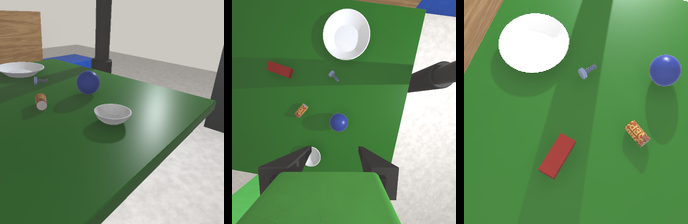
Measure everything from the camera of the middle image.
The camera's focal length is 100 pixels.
Question: In the picture from the camera on the wrist, what's the up/down difference between the bolt and the gripper's direction line?
Answer: Up 6.3 inches.

Question: Self-check: in my camera frame, up or down to aim at the battery?
Answer: Up.

Question: how far do the fingers have to go forward to get to the plate seen at (346, 34)
Answer: 9.7 inches.

Question: Determine how far the end effector tips are from the block.
Answer: 14.9 inches.

Question: For a student exercise: find the displacement, in the gripper frame, from the fingertips to the bowl seen at (313, 158).
Answer: Left 4.2 inches; down 6.4 inches; forward 10.2 inches.

Question: The plate seen at (346, 34), left or right of the fingertips, and how much?
Answer: Right 1.0 inches.

